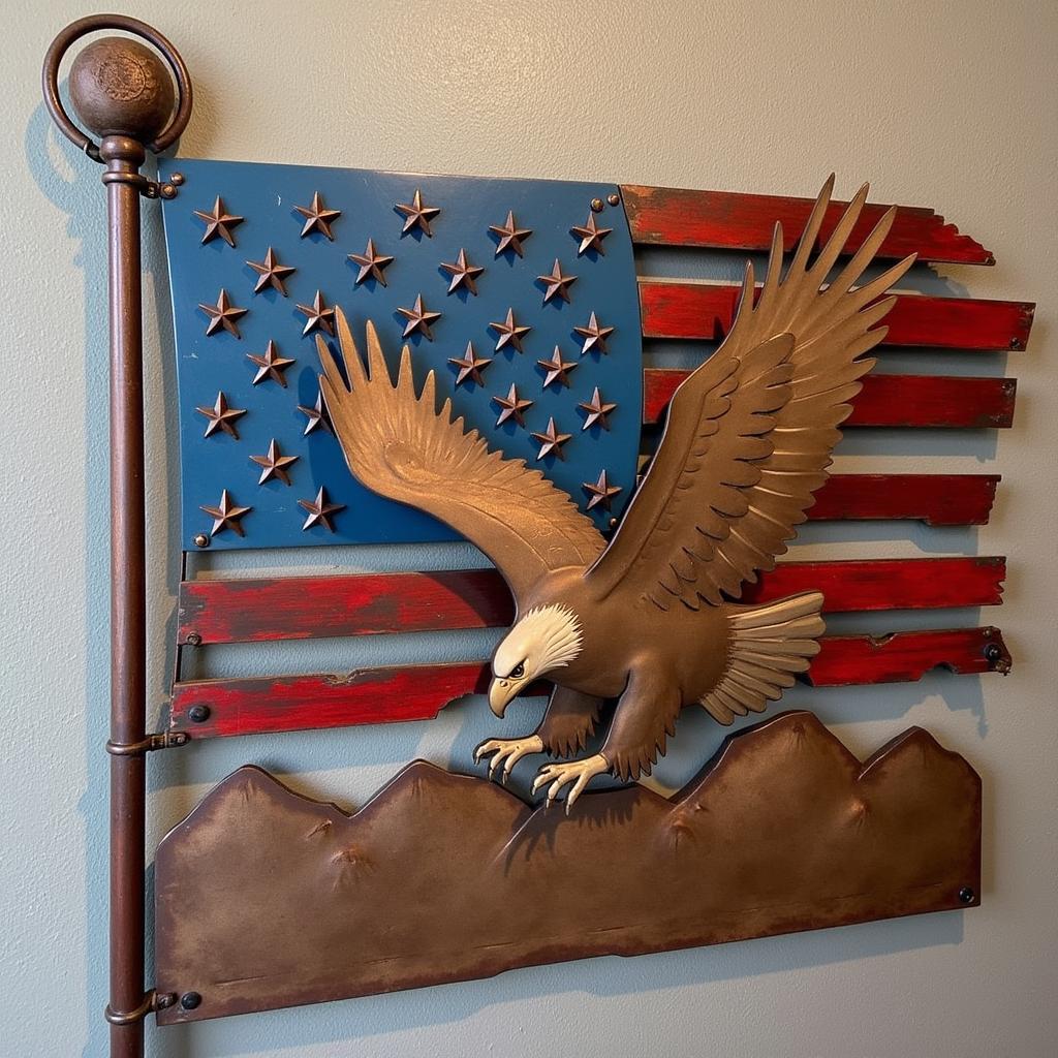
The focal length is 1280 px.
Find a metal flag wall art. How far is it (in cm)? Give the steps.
Position in the image: (570, 528)
Edge pixels: (44, 76), (963, 906)
Apparent span = sqrt((963 - 44)^2 + (906 - 76)^2) = 1238 px
True span: about 105.6 cm
Depth = focal length * true span / apparent span = 1280 * 105.6 / 1238 = 109.2 cm
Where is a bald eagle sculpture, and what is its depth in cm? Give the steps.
Position in the image: (666, 531)
Edge pixels: (476, 753), (910, 261)
Apparent span = sqrt((910 - 476)^2 + (753 - 261)^2) = 656 px
True span: about 55.1 cm
Depth = focal length * true span / apparent span = 1280 * 55.1 / 656 = 107.5 cm
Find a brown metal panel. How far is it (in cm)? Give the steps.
Position in the image: (549, 871)
Edge pixels: (162, 915), (974, 813)
Apparent span = sqrt((974 - 162)^2 + (915 - 813)^2) = 818 px
True span: about 71.9 cm
Depth = focal length * true span / apparent span = 1280 * 71.9 / 818 = 112.5 cm
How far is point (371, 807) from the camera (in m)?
1.092
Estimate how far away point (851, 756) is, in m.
1.196
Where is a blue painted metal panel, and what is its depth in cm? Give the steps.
Position in the image: (382, 307)
Edge pixels: (179, 345), (635, 319)
Apparent span = sqrt((635 - 179)^2 + (345 - 319)^2) = 457 px
True span: about 38.7 cm
Depth = focal length * true span / apparent span = 1280 * 38.7 / 457 = 108.4 cm
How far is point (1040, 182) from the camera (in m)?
1.273
